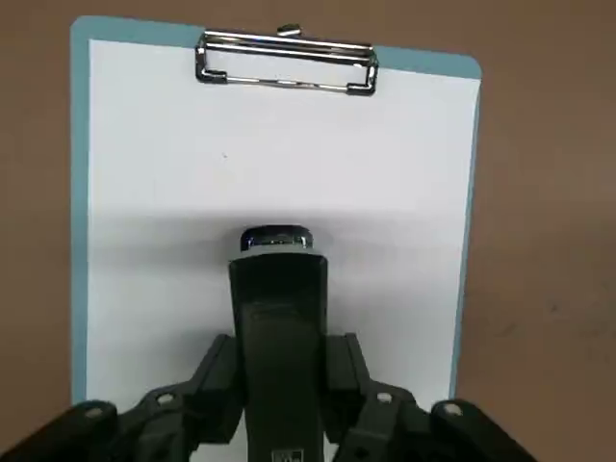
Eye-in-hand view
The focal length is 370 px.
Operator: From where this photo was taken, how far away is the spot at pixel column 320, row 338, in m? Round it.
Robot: 0.12 meters
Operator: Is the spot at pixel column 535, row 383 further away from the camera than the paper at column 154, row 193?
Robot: yep
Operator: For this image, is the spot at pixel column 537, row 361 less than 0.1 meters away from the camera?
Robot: nope
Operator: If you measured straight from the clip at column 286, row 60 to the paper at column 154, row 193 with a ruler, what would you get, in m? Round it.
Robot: 0.10 meters
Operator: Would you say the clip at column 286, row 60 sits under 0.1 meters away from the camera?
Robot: nope
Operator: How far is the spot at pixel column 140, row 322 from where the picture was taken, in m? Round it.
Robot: 0.20 meters
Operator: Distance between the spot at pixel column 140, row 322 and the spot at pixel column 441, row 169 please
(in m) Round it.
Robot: 0.19 meters
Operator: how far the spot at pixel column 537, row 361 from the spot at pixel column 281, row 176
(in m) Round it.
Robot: 0.20 meters
